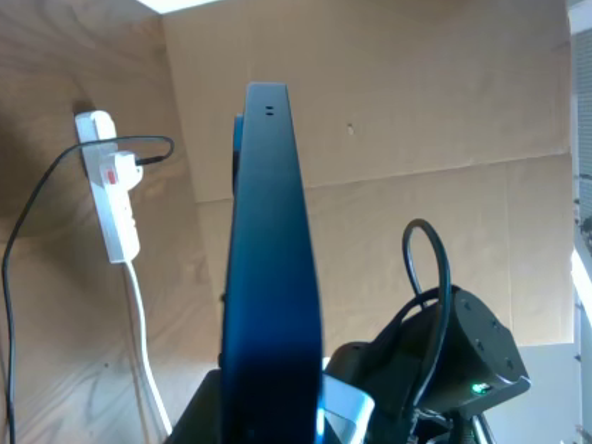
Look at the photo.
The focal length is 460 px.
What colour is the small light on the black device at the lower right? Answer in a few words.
It is green
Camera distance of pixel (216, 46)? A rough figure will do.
approx. 38 inches
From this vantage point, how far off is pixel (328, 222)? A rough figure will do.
approx. 40 inches
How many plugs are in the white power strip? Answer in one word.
One
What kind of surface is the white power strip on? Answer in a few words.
A brown wooden surface
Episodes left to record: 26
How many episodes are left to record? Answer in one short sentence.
There are 26 episodes left to record.
